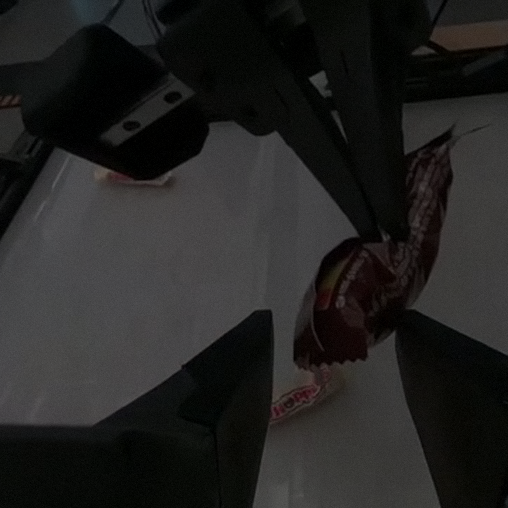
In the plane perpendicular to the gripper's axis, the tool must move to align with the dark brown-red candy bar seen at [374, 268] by 1.3 cm to the right and 0.7 cm up.
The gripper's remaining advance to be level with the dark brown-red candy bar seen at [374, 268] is 2.9 cm.
